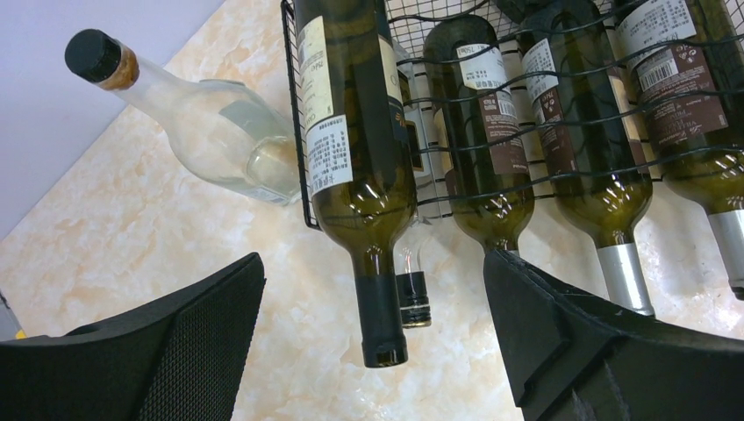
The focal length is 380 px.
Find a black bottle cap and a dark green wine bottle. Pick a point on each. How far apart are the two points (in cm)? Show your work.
Black bottle cap: pixel (94, 48), depth ~ 20.8 cm
Dark green wine bottle: pixel (362, 188), depth ~ 24.3 cm
Offset in the image plane ~ 16.6 cm
Depth offset = 24.3 - 20.8 = 3.5 cm
Total distance = sqrt(offset in the image plane**2 + depth offset**2) = sqrt(16.6**2 + 3.5**2) = 17.0 cm
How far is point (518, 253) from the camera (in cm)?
32.8
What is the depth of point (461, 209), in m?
0.337
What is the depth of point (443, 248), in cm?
39.9
